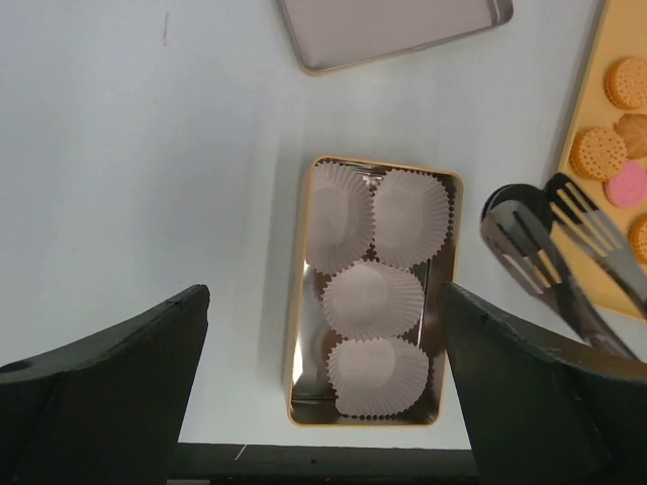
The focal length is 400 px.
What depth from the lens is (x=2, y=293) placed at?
10.95 inches

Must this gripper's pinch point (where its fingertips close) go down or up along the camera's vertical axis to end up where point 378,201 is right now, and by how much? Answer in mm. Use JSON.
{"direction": "up", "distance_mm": 51}

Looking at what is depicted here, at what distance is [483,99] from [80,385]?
36.4cm

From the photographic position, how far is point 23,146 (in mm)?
278

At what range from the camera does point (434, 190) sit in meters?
0.31

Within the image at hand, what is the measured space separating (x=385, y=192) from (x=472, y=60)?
15.3 centimetres

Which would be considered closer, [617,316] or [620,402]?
[620,402]

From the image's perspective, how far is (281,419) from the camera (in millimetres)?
321

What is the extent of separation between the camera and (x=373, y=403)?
30.9 cm

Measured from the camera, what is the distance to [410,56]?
332mm

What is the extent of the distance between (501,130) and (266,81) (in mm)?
209

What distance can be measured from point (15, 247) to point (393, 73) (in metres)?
0.32

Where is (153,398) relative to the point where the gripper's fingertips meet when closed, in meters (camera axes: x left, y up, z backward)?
(0.043, -0.022, 0.048)

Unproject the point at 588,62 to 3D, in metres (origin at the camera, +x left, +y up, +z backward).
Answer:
(-0.241, 0.169, -0.360)

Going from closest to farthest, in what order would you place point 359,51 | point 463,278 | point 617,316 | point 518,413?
point 518,413, point 359,51, point 463,278, point 617,316

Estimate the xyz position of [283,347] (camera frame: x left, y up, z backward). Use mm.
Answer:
(35, -82, -319)

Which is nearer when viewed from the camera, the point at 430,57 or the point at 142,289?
the point at 142,289

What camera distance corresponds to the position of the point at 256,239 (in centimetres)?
31.2

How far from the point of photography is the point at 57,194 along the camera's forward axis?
0.28 m

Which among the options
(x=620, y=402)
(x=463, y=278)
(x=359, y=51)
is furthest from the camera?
(x=463, y=278)

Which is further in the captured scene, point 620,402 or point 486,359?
point 486,359

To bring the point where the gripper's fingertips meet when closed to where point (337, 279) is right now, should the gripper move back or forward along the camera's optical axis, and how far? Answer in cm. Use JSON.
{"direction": "forward", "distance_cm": 14.6}

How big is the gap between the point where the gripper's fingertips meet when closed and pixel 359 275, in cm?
16.0

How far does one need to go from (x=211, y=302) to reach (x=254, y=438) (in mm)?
116

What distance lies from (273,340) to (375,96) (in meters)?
0.22

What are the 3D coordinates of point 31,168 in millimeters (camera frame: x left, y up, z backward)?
(211, 55, -279)

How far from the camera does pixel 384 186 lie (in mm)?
299
